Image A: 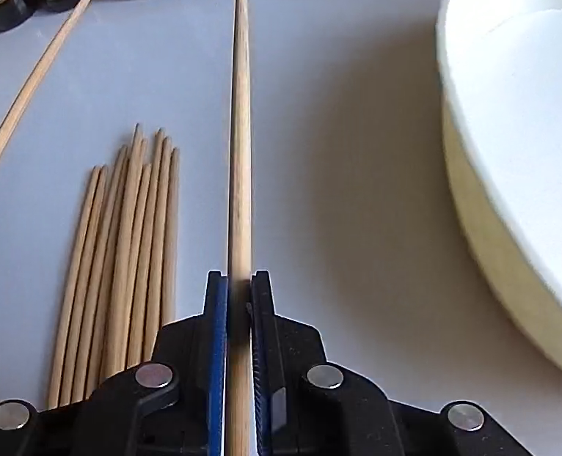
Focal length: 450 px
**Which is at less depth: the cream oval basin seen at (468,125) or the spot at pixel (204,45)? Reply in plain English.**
The cream oval basin seen at (468,125) sits closer.

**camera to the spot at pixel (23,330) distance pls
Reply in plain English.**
About 8.8 inches from the camera.

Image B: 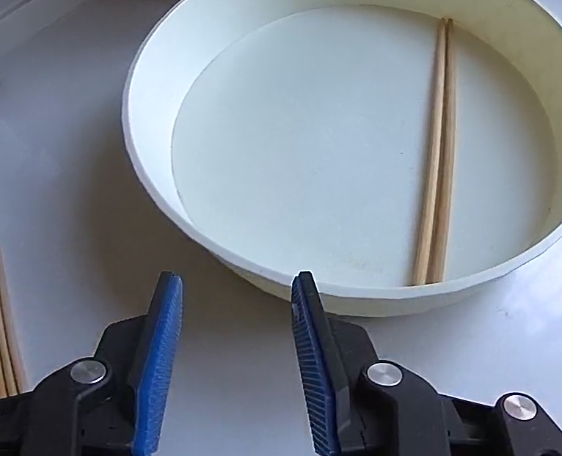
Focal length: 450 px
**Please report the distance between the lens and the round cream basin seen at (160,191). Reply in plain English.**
About 8.1 inches from the camera.

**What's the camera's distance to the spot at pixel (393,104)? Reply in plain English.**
Estimated at 11.4 inches.

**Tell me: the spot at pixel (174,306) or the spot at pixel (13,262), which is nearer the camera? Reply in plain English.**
Closer: the spot at pixel (174,306)

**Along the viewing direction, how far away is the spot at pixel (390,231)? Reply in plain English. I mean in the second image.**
The depth is 9.6 inches.

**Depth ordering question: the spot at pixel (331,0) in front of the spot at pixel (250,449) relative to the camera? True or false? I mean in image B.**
false

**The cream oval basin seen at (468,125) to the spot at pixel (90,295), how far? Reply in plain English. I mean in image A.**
They're about 7.8 inches apart.

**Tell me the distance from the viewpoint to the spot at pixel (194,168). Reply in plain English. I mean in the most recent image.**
Roughly 11.1 inches from the viewpoint.

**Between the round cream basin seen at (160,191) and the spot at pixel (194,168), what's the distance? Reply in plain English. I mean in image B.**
Around 3.0 inches, point to point.

